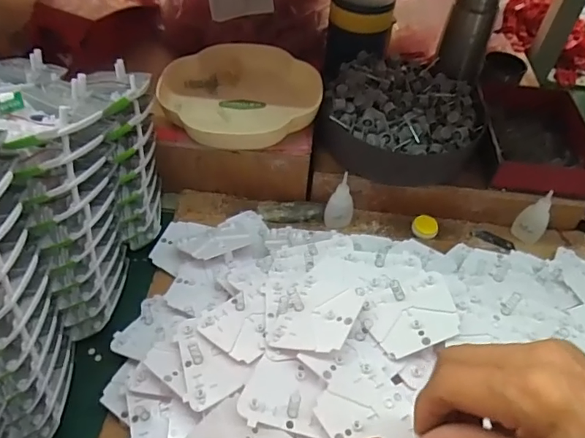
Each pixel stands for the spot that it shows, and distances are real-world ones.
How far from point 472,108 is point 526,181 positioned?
0.396 feet

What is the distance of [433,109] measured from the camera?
2.013ft

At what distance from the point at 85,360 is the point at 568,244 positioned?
1.922 feet

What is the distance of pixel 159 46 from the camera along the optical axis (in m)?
0.703

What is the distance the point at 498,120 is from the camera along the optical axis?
0.630 metres

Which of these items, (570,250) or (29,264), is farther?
(570,250)

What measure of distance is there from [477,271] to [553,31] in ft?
1.893

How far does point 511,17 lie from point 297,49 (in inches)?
17.47

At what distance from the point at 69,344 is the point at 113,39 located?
411 mm

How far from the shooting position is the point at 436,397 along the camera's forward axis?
0.254 metres

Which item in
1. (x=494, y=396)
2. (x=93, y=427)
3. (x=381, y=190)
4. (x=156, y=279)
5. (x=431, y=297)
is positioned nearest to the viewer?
(x=494, y=396)

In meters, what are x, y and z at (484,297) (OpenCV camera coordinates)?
(0.179, 0.073, 0.440)

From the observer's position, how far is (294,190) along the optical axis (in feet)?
2.022

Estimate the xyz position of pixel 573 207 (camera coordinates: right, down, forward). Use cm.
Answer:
(35.5, -1.4, 59.7)

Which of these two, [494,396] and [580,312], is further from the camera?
[580,312]

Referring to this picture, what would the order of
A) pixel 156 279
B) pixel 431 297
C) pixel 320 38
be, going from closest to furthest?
1. pixel 431 297
2. pixel 156 279
3. pixel 320 38

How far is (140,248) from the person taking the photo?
0.563m

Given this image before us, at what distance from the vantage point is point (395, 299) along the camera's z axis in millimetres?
420

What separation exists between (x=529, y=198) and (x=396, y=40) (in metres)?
0.346

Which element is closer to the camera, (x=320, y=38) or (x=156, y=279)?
(x=156, y=279)

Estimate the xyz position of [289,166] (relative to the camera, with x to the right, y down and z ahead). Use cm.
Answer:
(-0.4, -6.5, 58.5)

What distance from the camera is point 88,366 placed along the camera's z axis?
1.562 ft

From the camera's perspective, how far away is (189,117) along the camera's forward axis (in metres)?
0.584
